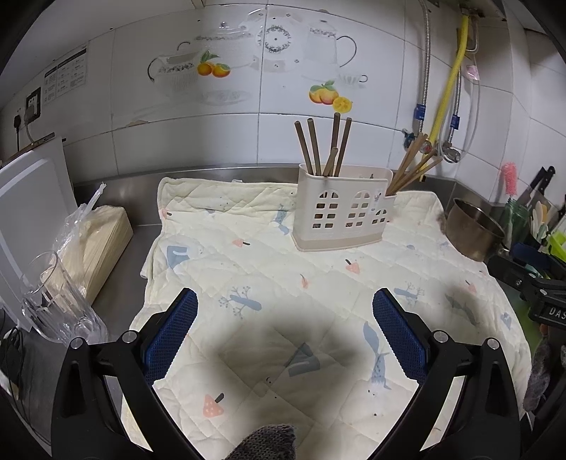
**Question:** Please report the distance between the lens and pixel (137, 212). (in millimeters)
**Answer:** 414 millimeters

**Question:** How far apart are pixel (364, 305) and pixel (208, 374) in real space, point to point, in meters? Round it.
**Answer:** 0.23 meters

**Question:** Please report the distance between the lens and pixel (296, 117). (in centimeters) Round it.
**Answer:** 41 centimeters

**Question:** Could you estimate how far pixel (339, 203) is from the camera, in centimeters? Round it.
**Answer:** 35 centimeters

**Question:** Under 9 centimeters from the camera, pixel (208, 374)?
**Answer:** No

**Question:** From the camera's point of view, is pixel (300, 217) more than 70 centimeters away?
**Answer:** No

